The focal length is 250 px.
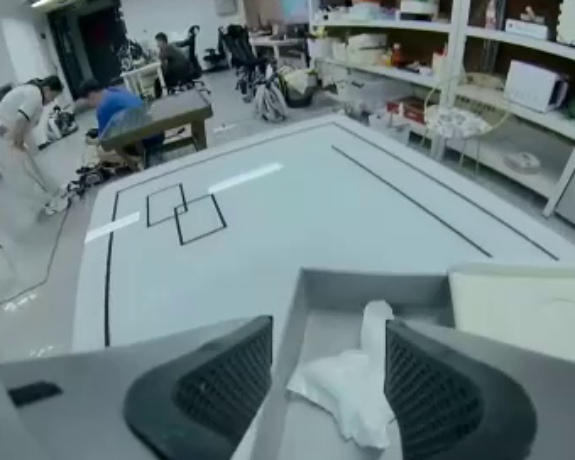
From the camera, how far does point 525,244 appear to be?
0.25 meters

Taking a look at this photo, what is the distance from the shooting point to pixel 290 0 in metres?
2.92

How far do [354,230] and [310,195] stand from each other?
0.10 metres

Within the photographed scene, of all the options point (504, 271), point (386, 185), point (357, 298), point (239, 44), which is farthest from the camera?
point (239, 44)

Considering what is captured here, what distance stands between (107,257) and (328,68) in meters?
3.22

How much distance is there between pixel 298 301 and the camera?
0.725 feet

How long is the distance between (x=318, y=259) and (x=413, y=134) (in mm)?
2339

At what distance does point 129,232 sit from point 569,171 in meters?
1.94

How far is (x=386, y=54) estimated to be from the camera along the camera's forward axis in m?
1.94

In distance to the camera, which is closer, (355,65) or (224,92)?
(355,65)

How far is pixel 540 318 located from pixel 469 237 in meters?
0.17

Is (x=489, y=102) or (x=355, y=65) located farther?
(x=355, y=65)

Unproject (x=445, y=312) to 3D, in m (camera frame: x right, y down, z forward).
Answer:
(0.145, 0.081, 0.208)

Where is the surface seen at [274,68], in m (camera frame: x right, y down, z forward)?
(-0.266, -2.477, 3.521)

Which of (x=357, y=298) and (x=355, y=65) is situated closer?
(x=357, y=298)

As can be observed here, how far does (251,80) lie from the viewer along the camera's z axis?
3688mm

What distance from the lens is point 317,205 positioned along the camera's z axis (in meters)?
0.37

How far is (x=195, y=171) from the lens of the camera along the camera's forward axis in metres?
0.49

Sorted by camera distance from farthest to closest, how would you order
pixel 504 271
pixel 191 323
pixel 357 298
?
pixel 191 323 > pixel 357 298 > pixel 504 271

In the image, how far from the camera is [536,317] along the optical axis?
0.13 meters

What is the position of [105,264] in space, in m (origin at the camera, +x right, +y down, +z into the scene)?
(-0.258, 0.053, 0.337)

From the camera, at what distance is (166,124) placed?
4.082 ft

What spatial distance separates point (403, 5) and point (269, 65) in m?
2.64
